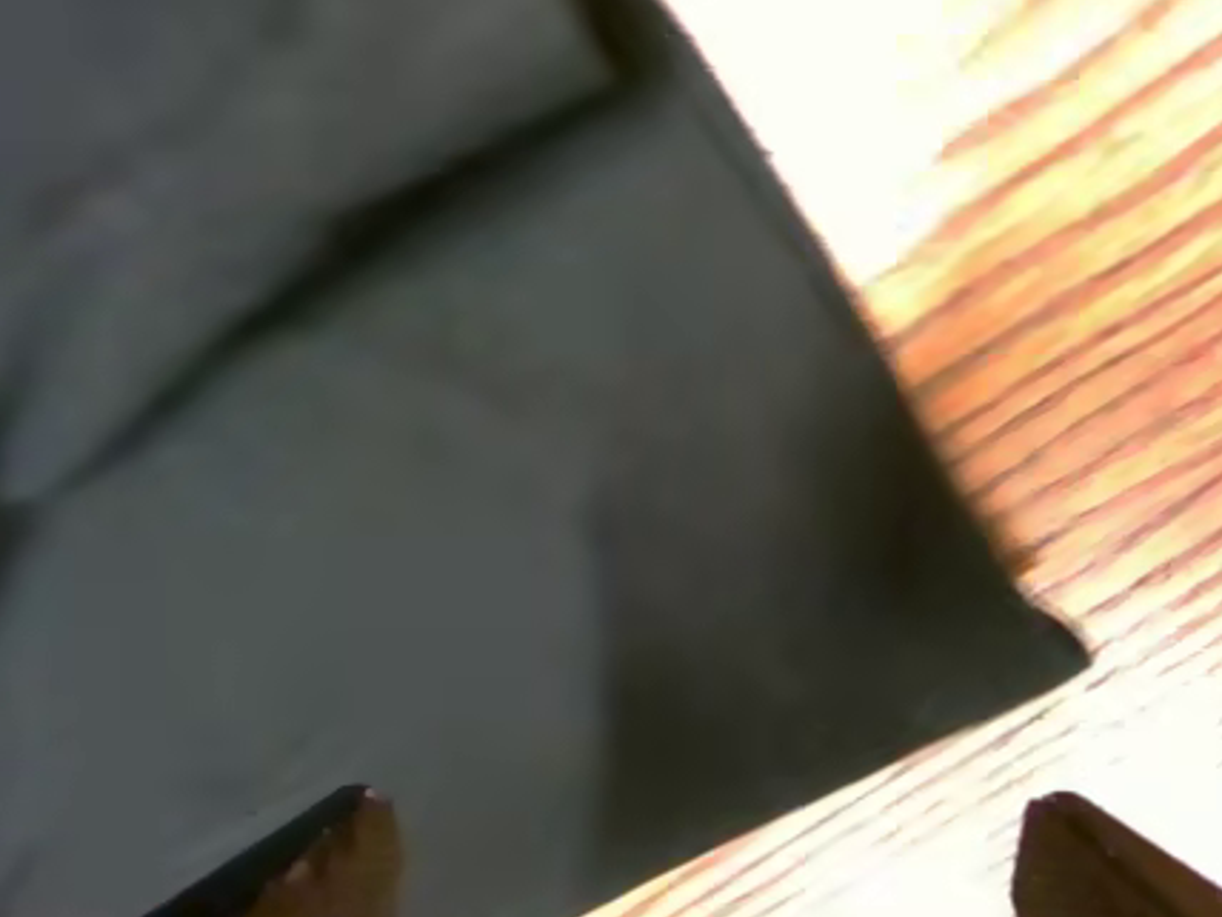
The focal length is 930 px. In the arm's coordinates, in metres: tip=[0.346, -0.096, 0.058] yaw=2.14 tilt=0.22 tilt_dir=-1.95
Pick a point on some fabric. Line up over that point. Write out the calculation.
Fabric: pixel (366, 464)
Where the gripper would land: (756, 615)
Error right in the image ≈ -0.069 m
Error up in the image ≈ 0.023 m
Image right, in the arm's axes = (cos(yaw), sin(yaw)) = (cos(2.14), sin(2.14)) = (-0.539, 0.842)
Image up, in the arm's axes = (-sin(yaw), cos(yaw)) = (-0.842, -0.539)
Move = error right × image right + error up × image up = -0.069 × (-0.539, 0.842) + 0.023 × (-0.842, -0.539) = (0.018, -0.070) m
New position = tip + move = (0.346, -0.096) + (0.018, -0.070) = (0.364, -0.166) m
Length of the move = √(0.018² + (-0.070)²) = 0.072 m
Lined up before the move (within 0.02 m)? 0.072 ≥ 0.02, so no
